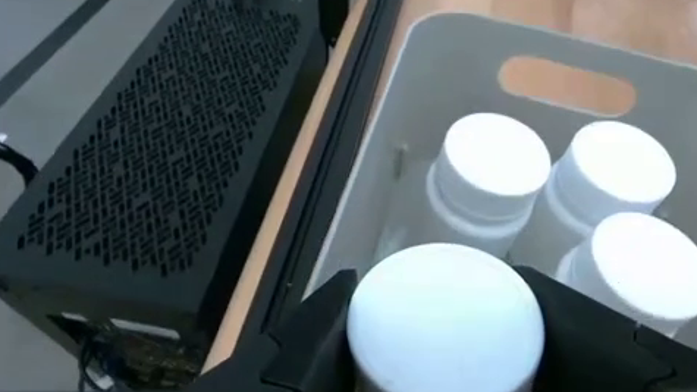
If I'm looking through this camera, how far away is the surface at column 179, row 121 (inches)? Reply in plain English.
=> From the lens, the surface at column 179, row 121 is about 24.9 inches away.
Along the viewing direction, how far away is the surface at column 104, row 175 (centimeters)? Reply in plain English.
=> The surface at column 104, row 175 appears at a camera distance of 57.3 centimeters.
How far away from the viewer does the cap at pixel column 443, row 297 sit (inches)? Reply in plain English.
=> The cap at pixel column 443, row 297 appears at a camera distance of 3.4 inches.
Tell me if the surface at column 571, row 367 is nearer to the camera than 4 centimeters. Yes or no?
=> No.
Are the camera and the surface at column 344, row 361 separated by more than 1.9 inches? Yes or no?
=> Yes.
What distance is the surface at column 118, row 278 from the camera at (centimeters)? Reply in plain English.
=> The camera sees the surface at column 118, row 278 at a depth of 49.6 centimeters.
